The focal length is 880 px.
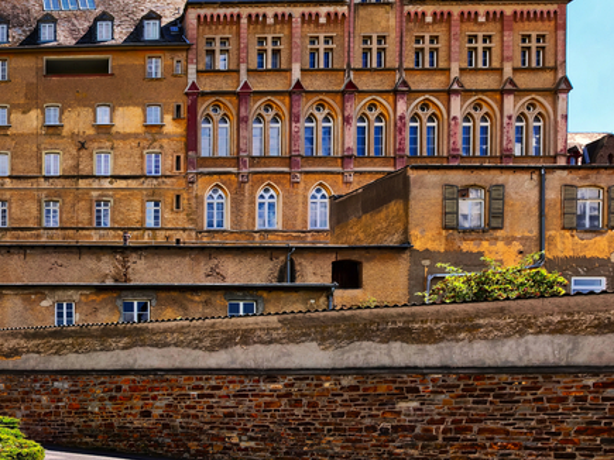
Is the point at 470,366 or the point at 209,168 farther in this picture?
the point at 209,168

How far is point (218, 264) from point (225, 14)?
73.5 feet

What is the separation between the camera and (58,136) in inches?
1788

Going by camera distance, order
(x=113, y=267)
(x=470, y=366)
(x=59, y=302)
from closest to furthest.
(x=470, y=366) < (x=59, y=302) < (x=113, y=267)

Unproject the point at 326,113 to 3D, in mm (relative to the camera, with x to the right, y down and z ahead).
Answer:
(1039, -6235, 46938)

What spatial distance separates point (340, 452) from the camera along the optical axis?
15.2 meters

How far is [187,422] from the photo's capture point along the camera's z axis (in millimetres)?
16590

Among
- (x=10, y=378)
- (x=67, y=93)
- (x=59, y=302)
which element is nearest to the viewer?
(x=10, y=378)

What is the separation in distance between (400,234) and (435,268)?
1524 mm

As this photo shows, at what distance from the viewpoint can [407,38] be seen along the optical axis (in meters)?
47.4

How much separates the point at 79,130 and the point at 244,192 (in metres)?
9.38

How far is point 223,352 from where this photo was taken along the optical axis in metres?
16.4

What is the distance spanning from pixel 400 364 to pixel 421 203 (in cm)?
1308

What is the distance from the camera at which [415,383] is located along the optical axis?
48.3 feet

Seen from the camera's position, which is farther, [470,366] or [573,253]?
[573,253]

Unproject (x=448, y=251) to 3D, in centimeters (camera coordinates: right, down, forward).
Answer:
(425, 63, 2745)

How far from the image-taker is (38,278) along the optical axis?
94.7 ft

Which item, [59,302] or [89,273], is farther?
[89,273]

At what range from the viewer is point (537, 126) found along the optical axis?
157 ft

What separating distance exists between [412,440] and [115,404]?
6.05 metres

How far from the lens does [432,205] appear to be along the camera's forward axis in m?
27.5

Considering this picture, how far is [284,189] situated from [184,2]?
13217 millimetres

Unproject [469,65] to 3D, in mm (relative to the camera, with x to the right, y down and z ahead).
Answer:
(8677, -8873, 47789)
